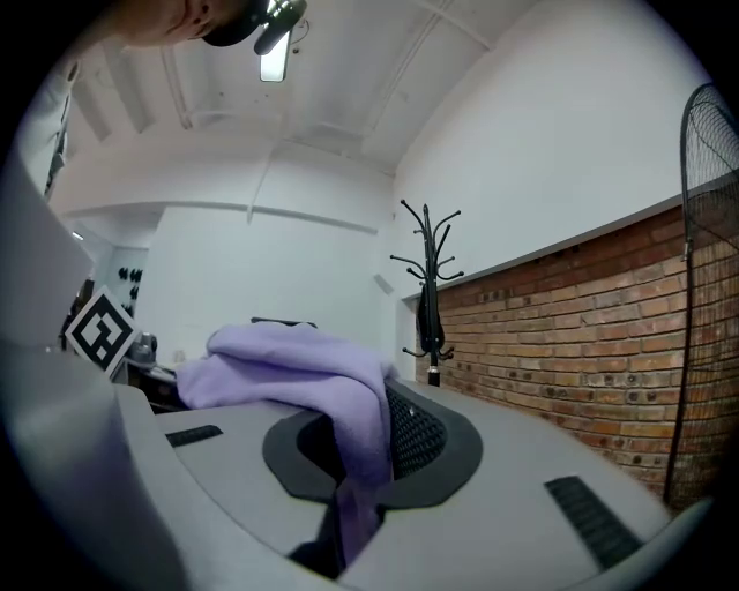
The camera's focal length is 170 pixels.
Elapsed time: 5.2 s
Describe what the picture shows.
A fisheye view of a room shows soft purple fabric at a dark-rimmed opening in a grey surface, with a black coat rack and a brick wall behind it and part of a person's face at the top.

How far does the surface at [458, 282] lie from the point of view of this shot? (in meters) Digits only.
1.00

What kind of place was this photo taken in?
It is an indoor room with white walls, a high white ceiling and a section of exposed brick.

How far back from the lens is the coat rack seen at [431, 300]? (in meters) Digits only.
0.70

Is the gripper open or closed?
I can't tell for sure, because the gripper's jaws can't be clearly made out in this view.

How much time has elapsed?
5.2 seconds

